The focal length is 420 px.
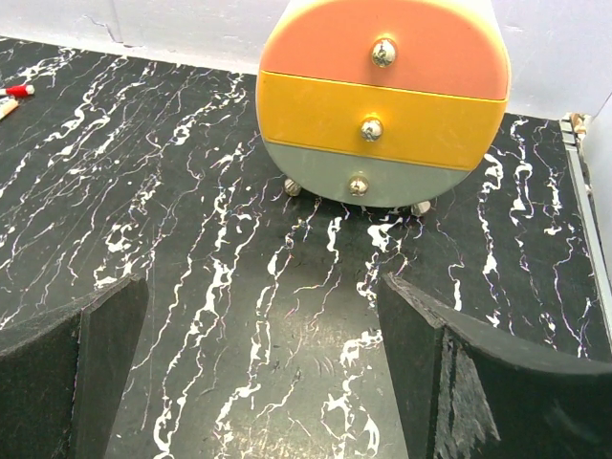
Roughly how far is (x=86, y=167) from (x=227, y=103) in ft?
0.749

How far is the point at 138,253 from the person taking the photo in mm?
458

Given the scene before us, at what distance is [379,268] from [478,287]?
10.6 cm

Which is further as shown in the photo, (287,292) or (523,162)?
(523,162)

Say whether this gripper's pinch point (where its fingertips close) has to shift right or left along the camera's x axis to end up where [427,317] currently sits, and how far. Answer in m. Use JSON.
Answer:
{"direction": "right", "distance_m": 0.046}

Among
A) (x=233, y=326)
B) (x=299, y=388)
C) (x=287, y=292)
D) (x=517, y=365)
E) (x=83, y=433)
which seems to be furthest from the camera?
(x=287, y=292)

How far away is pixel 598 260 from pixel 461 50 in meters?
0.320

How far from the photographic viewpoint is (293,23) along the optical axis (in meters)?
0.345

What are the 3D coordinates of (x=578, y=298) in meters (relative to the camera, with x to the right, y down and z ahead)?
(0.286, 0.073, 0.450)

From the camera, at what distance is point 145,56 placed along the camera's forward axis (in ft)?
2.358

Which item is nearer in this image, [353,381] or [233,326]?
[353,381]

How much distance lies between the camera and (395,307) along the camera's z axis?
12.8cm

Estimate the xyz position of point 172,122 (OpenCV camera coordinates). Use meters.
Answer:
(-0.199, -0.158, 0.605)

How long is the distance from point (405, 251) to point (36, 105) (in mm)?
593

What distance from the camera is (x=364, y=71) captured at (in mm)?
362

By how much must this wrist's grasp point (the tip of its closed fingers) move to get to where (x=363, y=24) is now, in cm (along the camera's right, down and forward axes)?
(6.3, -18.4, 18.8)

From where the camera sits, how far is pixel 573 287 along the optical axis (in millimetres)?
459

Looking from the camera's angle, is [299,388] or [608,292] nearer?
[299,388]

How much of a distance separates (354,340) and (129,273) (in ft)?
0.820

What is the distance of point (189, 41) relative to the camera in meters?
0.702

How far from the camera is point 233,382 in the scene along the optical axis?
37.5 centimetres

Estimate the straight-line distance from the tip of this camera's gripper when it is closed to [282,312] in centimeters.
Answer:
28.2

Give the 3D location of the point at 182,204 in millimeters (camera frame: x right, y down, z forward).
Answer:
(-154, -31, 507)

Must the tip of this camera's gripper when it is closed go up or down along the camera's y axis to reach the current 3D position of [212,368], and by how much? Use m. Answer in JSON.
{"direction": "down", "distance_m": 0.111}

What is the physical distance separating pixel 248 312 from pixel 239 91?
393mm

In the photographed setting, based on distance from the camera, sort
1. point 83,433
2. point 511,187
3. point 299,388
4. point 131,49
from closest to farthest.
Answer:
point 83,433, point 299,388, point 511,187, point 131,49

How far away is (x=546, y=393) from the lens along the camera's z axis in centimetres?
5.8
